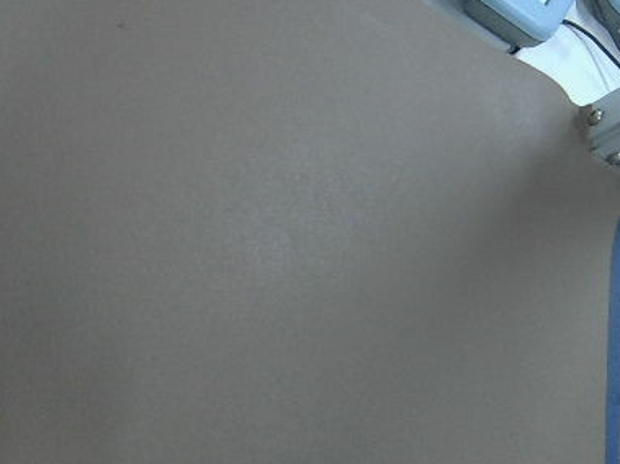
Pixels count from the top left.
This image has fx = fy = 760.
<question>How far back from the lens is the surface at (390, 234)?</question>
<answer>That's 0.33 m.</answer>
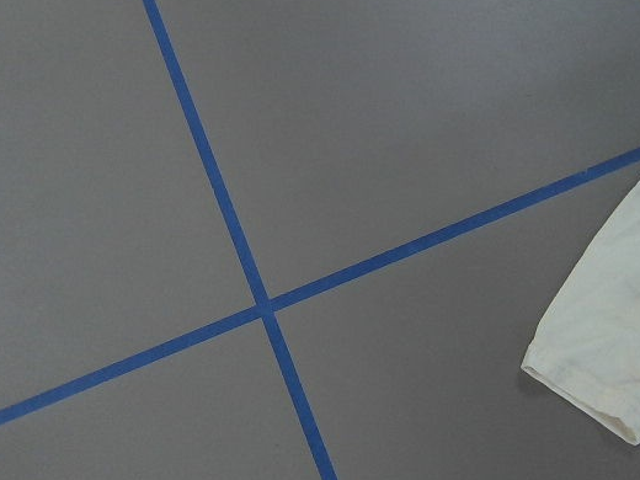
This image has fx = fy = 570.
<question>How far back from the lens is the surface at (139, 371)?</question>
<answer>That's 0.42 m.</answer>
